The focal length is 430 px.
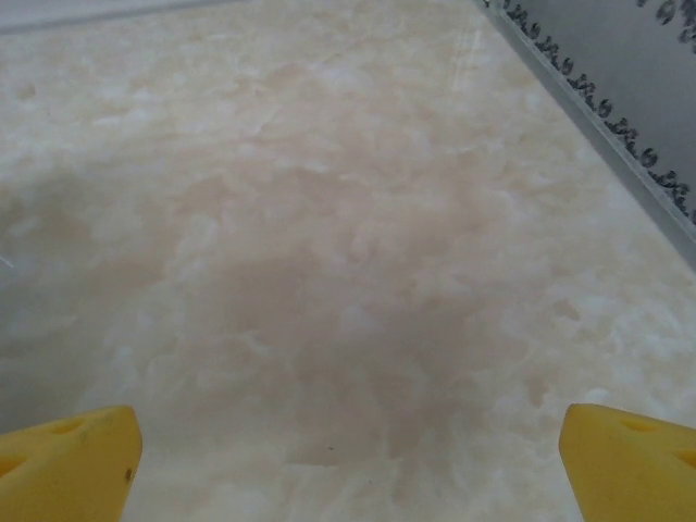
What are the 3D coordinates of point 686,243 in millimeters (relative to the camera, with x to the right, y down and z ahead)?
(194, -13, 243)

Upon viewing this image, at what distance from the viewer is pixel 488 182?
0.874 ft

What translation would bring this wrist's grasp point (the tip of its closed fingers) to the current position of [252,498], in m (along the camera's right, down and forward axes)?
(-0.040, 0.061, 0.082)

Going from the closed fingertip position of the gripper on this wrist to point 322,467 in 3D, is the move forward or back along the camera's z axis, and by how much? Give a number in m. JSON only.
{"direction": "forward", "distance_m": 0.088}

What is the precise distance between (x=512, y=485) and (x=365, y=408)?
69mm

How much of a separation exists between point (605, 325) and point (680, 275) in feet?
0.193

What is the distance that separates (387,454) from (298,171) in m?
0.173

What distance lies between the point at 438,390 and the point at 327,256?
0.092 m

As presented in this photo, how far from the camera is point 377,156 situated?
27.8 centimetres

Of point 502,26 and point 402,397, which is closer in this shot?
point 402,397

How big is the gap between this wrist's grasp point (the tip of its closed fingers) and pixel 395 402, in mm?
108

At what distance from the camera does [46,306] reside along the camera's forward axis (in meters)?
0.221

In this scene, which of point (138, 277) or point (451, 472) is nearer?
point (451, 472)

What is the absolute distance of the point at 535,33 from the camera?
1.327 ft

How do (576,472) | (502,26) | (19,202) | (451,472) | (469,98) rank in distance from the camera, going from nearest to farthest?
1. (576,472)
2. (451,472)
3. (19,202)
4. (469,98)
5. (502,26)

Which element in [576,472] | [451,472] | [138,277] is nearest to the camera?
[576,472]

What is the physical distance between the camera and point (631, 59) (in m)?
0.311

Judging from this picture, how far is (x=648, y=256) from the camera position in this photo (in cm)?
23.8

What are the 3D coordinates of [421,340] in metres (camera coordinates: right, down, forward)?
(0.036, 0.037, 0.212)

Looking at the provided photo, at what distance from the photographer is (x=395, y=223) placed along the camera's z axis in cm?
25.0

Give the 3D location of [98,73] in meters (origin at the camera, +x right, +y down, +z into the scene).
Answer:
(-0.191, -0.147, 0.323)

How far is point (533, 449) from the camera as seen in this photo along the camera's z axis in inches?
7.30

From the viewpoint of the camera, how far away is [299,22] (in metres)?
0.362

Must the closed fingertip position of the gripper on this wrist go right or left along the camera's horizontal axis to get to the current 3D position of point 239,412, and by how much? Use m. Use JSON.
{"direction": "left", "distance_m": 0.050}

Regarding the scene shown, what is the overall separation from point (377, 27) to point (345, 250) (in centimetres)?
22.6

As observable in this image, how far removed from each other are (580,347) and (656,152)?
0.182 meters

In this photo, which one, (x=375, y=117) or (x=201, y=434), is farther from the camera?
(x=375, y=117)
